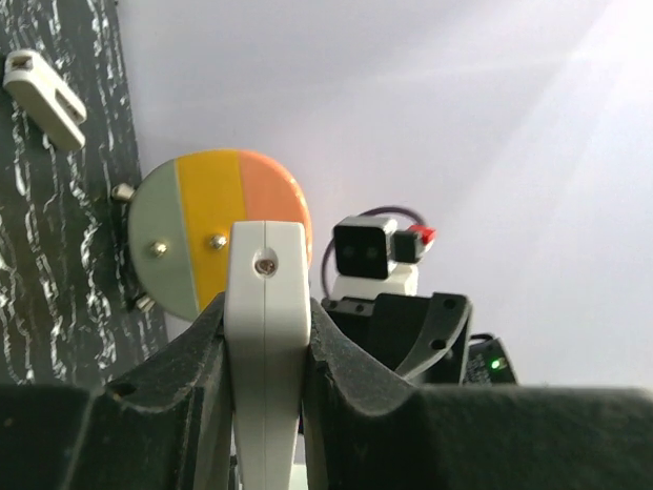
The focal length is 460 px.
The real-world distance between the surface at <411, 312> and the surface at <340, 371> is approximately 214 mm.
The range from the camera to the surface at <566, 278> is 835 mm.
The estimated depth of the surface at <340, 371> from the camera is 88 mm.
